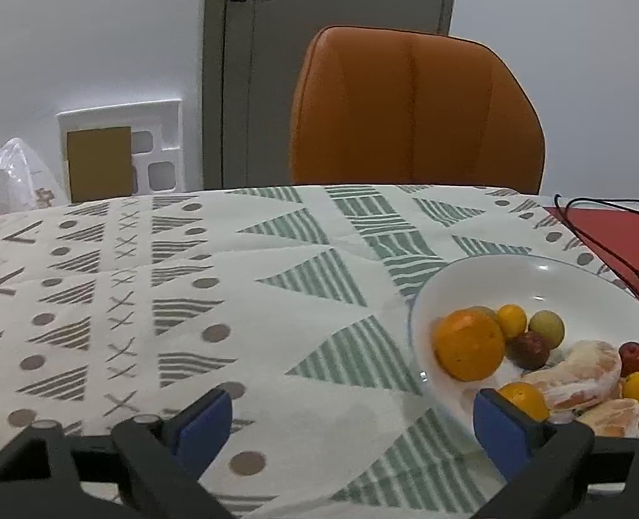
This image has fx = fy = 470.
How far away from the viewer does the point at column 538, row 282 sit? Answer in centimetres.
31.7 cm
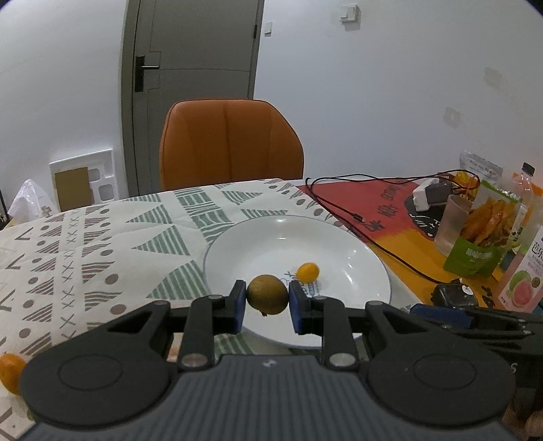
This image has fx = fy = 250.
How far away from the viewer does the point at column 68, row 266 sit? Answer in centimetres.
24.8 cm
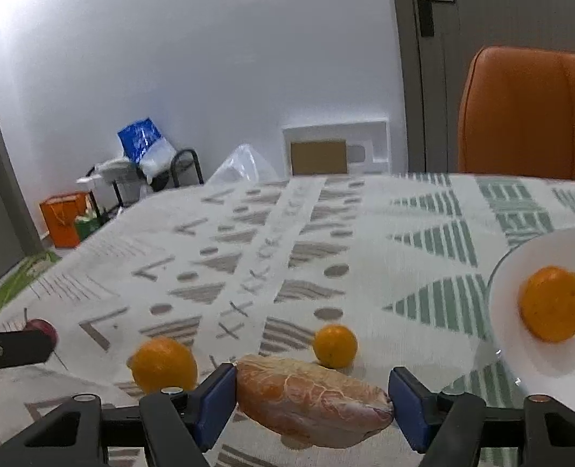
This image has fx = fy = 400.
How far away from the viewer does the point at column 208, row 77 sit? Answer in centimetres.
171.4 cm
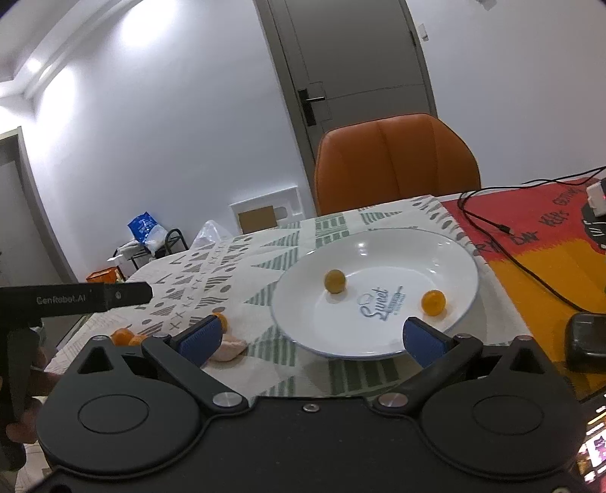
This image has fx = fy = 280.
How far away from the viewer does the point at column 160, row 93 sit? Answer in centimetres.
147.8 cm
